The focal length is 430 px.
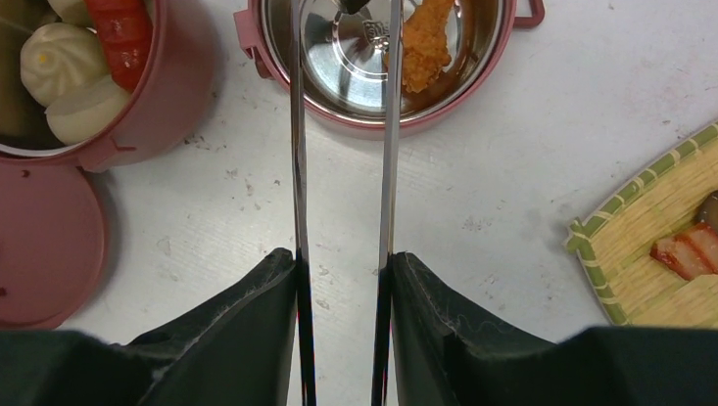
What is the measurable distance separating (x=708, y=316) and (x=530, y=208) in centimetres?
14.0

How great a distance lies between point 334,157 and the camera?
29.8cm

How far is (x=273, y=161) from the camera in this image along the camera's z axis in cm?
30.0

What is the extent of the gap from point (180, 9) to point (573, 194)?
271 millimetres

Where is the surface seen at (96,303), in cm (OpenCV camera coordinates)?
(-19.6, 7.5, 31.1)

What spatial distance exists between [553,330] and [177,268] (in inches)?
10.74

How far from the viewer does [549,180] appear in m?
0.294

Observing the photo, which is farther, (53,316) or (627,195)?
(53,316)

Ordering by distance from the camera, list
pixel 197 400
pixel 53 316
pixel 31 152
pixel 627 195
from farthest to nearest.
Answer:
pixel 53 316 > pixel 627 195 > pixel 31 152 > pixel 197 400

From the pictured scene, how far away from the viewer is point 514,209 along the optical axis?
0.972ft

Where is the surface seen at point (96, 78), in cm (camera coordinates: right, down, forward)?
(-16.7, -7.9, 26.6)

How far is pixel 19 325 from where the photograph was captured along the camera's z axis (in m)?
0.302

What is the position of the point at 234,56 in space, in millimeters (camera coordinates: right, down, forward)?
(-87, -103, 297)

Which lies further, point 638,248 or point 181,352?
point 638,248

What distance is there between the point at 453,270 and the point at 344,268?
3.01 inches

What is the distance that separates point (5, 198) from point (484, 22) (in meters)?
0.345

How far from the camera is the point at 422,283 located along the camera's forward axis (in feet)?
0.352

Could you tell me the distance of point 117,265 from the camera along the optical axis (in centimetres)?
30.8

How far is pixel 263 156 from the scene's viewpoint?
0.985 feet

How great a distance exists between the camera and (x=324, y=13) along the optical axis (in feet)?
0.957

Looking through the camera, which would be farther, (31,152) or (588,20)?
(588,20)

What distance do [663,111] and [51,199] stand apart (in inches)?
16.90

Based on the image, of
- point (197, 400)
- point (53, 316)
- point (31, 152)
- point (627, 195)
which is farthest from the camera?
point (53, 316)
